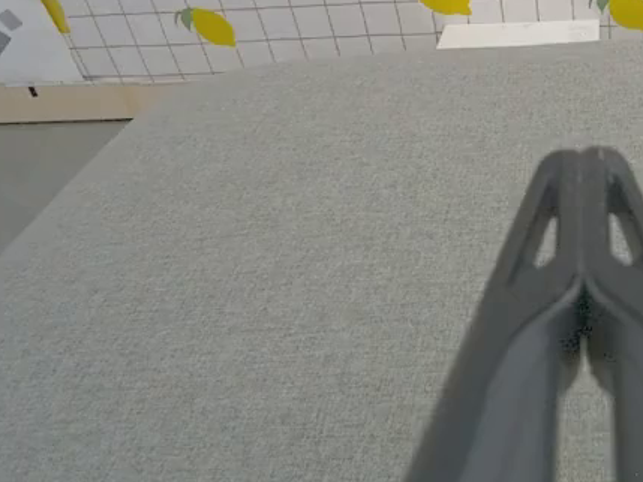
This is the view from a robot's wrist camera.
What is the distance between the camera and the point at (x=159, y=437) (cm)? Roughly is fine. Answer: The depth is 31 centimetres.
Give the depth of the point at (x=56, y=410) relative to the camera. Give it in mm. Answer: Somewhere near 338 millimetres.
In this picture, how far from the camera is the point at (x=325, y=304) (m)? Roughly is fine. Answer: The camera is 0.33 metres from the point at (x=325, y=304).
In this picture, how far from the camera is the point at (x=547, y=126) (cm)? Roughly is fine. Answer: Close to 38 centimetres.
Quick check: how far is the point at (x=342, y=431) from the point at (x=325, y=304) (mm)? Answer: That's roughly 63 millimetres.
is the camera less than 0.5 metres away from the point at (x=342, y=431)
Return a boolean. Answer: true
